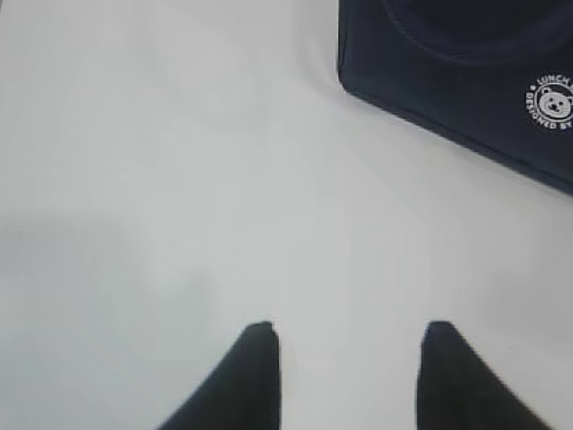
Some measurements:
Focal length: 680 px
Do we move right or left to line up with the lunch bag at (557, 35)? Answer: right
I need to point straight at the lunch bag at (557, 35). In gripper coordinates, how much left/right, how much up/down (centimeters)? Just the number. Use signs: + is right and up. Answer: [10.9, 2.5]
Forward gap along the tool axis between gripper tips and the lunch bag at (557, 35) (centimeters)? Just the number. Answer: 25.6
